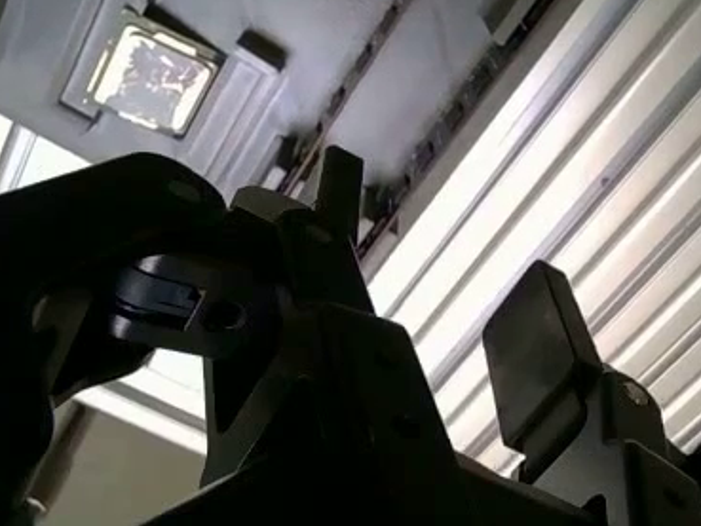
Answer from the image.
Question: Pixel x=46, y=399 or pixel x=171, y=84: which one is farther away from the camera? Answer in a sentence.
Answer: I think pixel x=171, y=84.

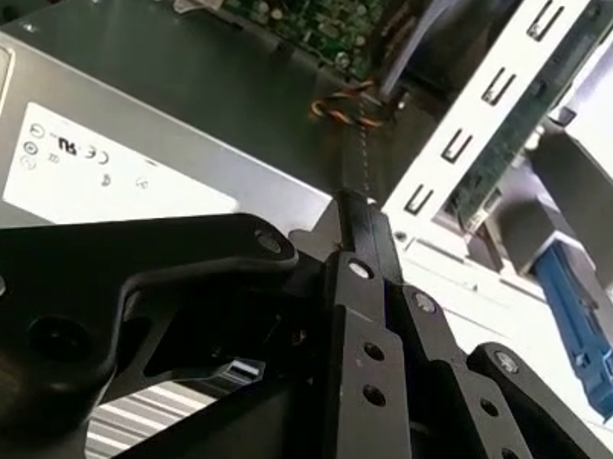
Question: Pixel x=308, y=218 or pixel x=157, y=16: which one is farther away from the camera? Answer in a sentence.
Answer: I think pixel x=157, y=16.

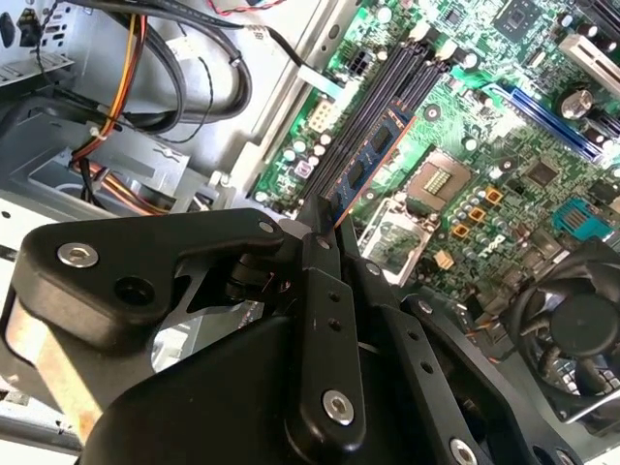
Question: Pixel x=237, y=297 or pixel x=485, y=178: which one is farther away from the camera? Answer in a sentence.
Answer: I think pixel x=485, y=178.

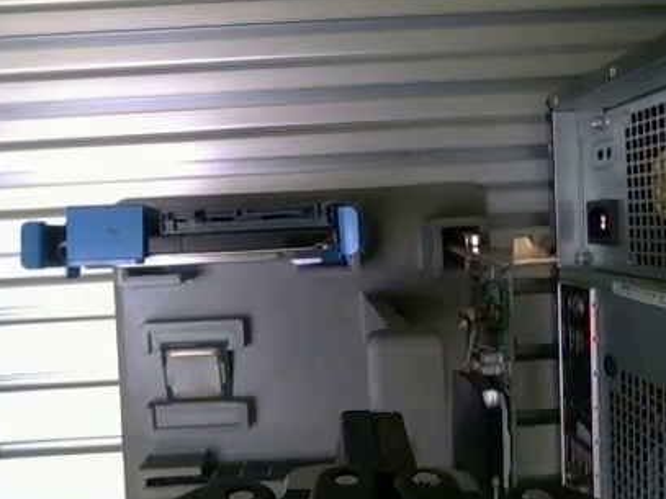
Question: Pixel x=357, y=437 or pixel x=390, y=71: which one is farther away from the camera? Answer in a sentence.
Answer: I think pixel x=390, y=71.

